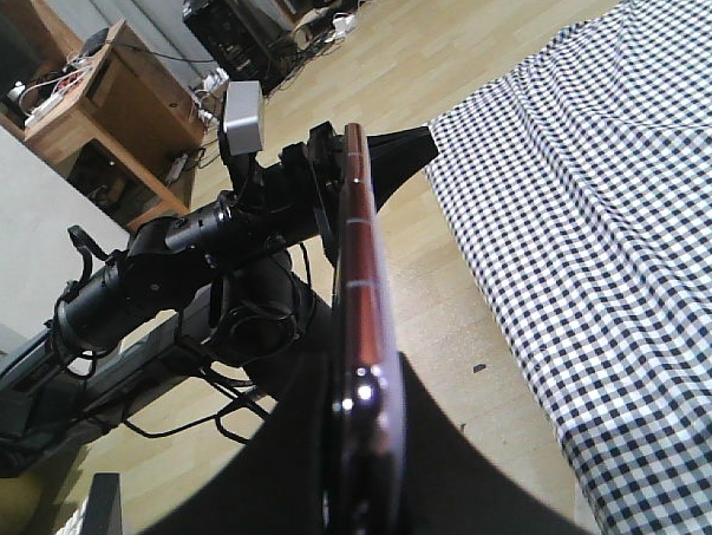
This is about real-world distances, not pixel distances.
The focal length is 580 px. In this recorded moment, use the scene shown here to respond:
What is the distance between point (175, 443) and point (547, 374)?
1.46m

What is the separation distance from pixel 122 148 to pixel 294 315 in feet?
8.45

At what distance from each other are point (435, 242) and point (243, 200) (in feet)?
4.73

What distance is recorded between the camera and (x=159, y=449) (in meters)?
1.92

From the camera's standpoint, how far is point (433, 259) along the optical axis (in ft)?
5.82

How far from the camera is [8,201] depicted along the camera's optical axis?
234.0cm

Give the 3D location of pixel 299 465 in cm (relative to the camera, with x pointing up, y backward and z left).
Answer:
(-2.6, -7.8, 0.7)

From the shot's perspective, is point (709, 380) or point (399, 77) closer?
point (709, 380)

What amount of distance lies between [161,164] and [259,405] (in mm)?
3347

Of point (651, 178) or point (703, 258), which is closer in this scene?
point (703, 258)

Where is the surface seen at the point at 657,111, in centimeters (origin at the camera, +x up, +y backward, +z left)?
(25.1, -94.4, -48.4)

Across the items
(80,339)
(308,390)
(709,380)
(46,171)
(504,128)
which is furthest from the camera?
(46,171)

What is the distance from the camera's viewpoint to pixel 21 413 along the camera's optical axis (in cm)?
50.6

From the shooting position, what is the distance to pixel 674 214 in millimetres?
811

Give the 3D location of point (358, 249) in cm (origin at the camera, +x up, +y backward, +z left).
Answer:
(0.4, -12.9, -0.1)

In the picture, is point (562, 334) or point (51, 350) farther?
point (562, 334)

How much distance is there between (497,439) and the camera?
1.29 meters

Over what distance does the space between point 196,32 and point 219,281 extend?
3141 millimetres

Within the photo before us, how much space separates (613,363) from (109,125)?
10.887ft

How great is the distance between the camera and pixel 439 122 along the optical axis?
1289 mm

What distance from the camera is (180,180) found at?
3402mm

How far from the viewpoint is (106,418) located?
1.757 ft

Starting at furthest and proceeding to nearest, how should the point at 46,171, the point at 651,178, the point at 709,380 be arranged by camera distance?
the point at 46,171, the point at 651,178, the point at 709,380
